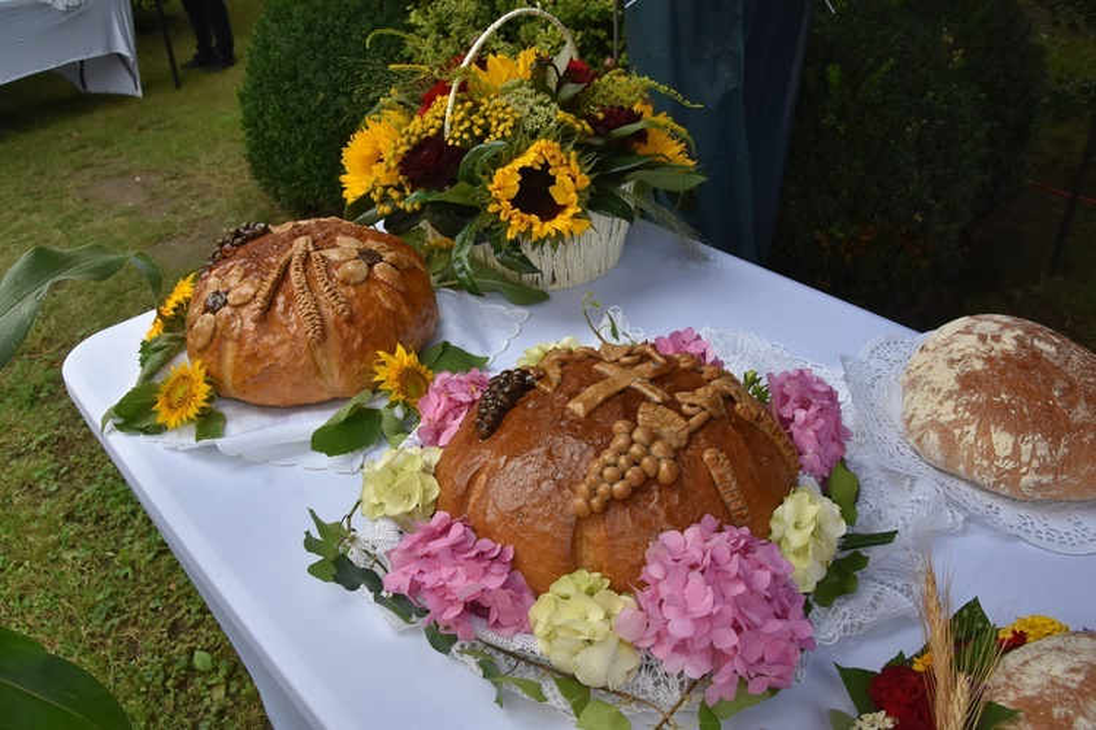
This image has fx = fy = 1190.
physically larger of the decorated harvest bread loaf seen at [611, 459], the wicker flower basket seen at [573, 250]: the wicker flower basket
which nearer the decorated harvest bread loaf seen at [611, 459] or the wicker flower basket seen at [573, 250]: the decorated harvest bread loaf
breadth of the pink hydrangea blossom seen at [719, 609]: 15 cm
